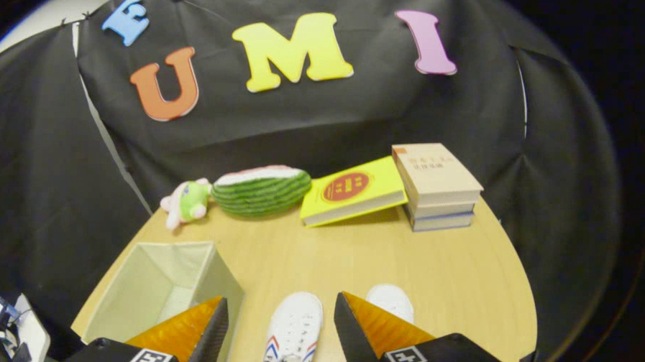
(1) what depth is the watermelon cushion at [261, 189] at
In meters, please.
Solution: 0.606 m
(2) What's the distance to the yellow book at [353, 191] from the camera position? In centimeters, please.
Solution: 59.8 cm
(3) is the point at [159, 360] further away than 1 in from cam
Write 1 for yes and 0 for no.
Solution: 1
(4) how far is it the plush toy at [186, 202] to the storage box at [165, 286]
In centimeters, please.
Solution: 33.3 cm
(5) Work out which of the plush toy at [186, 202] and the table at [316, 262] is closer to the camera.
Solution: the table
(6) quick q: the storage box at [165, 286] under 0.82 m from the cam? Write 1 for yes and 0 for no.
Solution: 1
